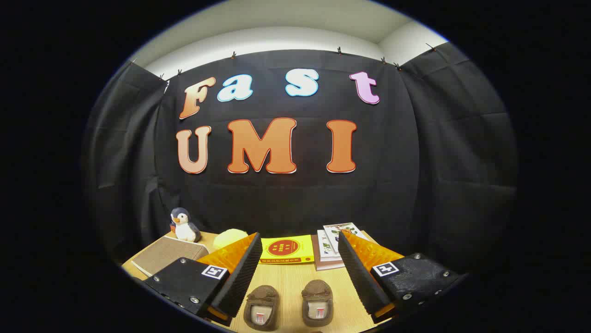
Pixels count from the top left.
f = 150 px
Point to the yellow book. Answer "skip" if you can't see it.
<286, 249>
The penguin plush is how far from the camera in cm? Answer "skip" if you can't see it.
about 51.3 centimetres
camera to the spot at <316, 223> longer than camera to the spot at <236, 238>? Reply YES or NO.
YES
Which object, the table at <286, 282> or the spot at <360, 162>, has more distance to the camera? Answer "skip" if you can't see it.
the spot at <360, 162>
